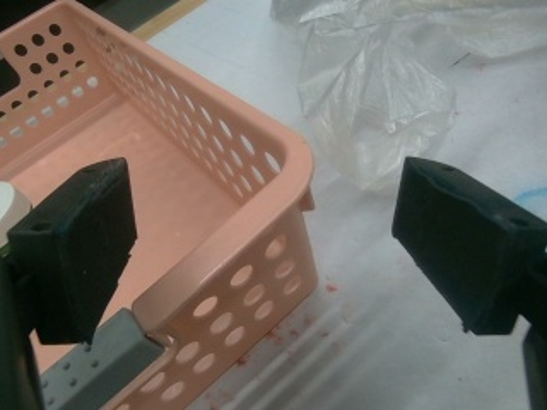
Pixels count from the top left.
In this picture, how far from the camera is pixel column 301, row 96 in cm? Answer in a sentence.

The depth of pixel column 301, row 96 is 25.6 centimeters.

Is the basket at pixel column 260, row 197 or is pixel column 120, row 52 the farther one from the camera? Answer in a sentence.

Between the basket at pixel column 260, row 197 and pixel column 120, row 52, the object deeper in the scene is pixel column 120, row 52.

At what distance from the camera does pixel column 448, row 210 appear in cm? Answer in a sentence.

The camera is separated from pixel column 448, row 210 by 8.8 centimeters.

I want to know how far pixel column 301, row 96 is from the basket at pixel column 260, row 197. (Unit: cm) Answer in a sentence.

A string stretched from pixel column 301, row 96 to the basket at pixel column 260, row 197 would measure 17.4 centimeters.

